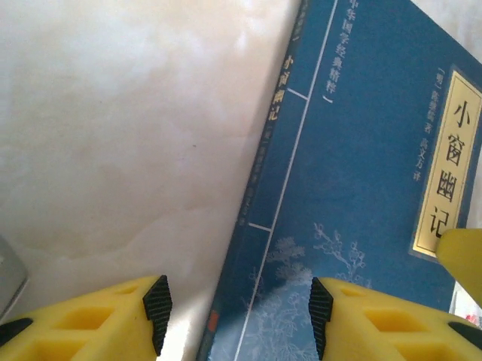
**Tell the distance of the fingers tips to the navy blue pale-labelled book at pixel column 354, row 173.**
Around 64mm, I'd say.

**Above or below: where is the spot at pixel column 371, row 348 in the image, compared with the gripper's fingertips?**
In the image, the spot at pixel column 371, row 348 is below the gripper's fingertips.

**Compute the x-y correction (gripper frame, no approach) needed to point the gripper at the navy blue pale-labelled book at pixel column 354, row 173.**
Shift 46mm to the right and 24mm up.

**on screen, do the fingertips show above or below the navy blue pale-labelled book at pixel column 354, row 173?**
The fingertips appear below the navy blue pale-labelled book at pixel column 354, row 173 in the photo.

